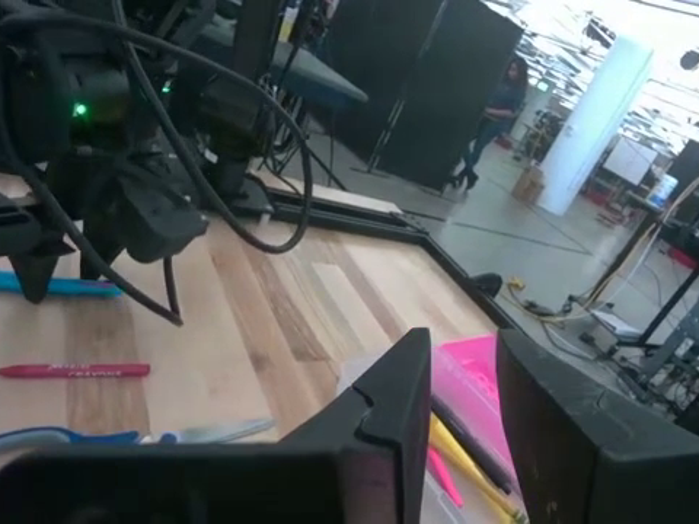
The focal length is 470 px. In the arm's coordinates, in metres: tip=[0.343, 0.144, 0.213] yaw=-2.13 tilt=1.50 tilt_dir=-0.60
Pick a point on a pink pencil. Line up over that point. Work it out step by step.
Pink pencil: at (439, 467)
Where the gripper would land: below the image
Error right in the image: about 0.122 m
Error up in the image: about 0.195 m
Image right, in the arm's axes = (cos(yaw), sin(yaw)) = (cos(-2.13), sin(-2.13)) = (-0.531, -0.848)
Image up, in the arm's axes = (-sin(yaw), cos(yaw)) = (0.848, -0.531)
Move = error right * image right + error up * image up = 0.122 * (-0.531, -0.848) + 0.195 * (0.848, -0.531) = (0.101, -0.207) m
Target = tip + move = (0.343, 0.144) + (0.101, -0.207) = (0.444, -0.063) m
Length of the move = sqrt(0.101^2 + (-0.207)^2) = 0.230 m
Already lined up (within 0.02 m)? 0.230 >= 0.02, so no
